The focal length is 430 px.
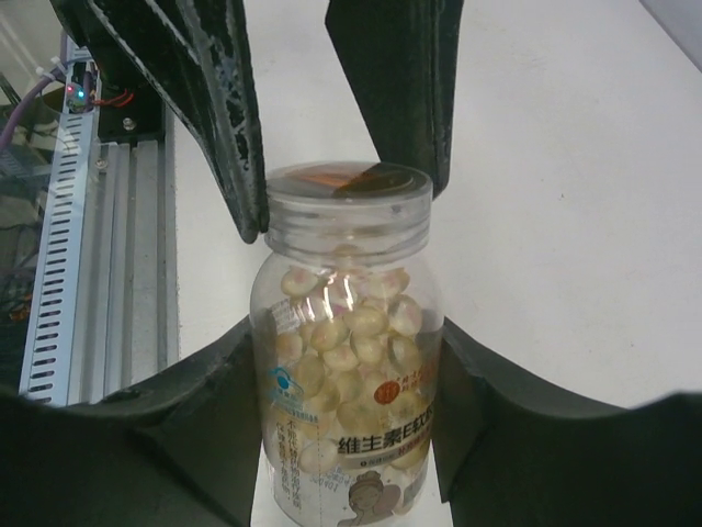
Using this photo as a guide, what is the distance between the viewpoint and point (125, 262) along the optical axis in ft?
1.316

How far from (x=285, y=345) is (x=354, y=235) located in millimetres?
30

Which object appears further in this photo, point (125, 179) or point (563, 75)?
point (563, 75)

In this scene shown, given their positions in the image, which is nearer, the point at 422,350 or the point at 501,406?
the point at 501,406

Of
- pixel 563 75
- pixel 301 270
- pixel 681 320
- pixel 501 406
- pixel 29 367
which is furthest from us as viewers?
pixel 563 75

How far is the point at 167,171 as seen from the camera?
452 millimetres

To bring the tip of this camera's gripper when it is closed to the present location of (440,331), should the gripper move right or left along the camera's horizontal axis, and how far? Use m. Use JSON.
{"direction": "right", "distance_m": 0.026}

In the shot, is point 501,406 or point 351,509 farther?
point 351,509

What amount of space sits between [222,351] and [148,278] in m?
0.335

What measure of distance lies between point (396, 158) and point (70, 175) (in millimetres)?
462

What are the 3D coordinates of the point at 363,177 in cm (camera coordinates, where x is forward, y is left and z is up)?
(9.6, -0.2, 2.0)

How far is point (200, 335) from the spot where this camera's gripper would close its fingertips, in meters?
0.261

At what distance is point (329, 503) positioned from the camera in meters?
0.112

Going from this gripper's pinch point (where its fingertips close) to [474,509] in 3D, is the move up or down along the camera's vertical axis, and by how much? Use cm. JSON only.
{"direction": "down", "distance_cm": 3.2}

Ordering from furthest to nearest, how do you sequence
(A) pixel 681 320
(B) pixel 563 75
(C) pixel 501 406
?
(B) pixel 563 75 → (A) pixel 681 320 → (C) pixel 501 406

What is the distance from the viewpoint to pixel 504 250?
1.408 ft

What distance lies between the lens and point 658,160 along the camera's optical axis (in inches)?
19.66

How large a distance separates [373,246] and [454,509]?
68 millimetres

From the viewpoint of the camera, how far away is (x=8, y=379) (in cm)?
34.7

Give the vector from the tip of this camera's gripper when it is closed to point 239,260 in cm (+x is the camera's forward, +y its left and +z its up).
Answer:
(25.7, 10.6, 2.3)

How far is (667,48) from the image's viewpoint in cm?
60.4

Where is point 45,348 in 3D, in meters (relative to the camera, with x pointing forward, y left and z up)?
(0.360, 0.262, -0.070)

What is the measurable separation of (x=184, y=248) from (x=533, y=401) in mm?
391

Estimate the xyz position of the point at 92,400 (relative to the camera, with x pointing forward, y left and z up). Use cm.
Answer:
(34.2, 21.1, -10.8)

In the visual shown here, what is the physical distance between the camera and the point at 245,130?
0.266 ft

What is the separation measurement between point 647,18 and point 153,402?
2.757 ft

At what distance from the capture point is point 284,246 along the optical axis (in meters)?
0.091
